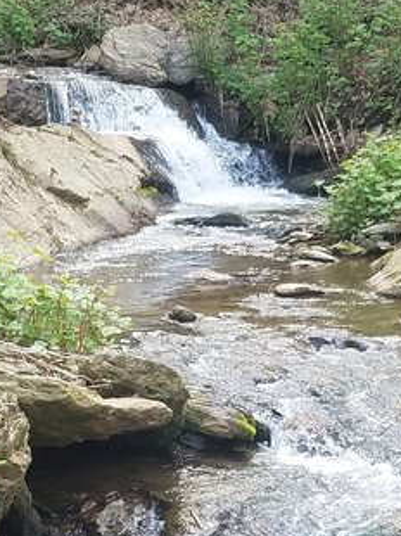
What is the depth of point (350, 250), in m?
11.81
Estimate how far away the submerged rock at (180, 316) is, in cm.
926.6
